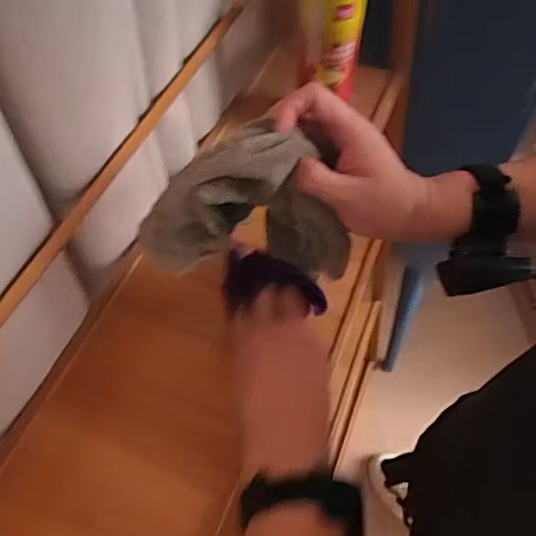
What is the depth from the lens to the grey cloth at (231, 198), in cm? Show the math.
Edge pixels: (138, 238), (350, 238)
Actual span across the view ≈ 16.3 cm
Span in pixels = 350 - 138 = 212 px
Focal length ≈ 550 px
Depth = focal length * actual span / span in pixels = 550 * 16.3 / 212 = 42.3 cm
